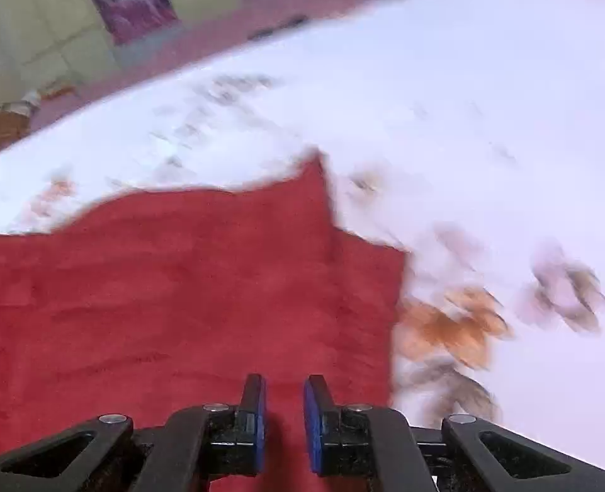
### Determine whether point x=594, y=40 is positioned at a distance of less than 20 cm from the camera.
no

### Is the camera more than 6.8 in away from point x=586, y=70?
yes

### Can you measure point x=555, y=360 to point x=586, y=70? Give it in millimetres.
around 351 mm

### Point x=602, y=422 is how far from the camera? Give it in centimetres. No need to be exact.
around 17 cm

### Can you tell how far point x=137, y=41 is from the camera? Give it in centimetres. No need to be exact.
around 228 cm

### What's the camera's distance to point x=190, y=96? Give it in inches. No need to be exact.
around 23 in

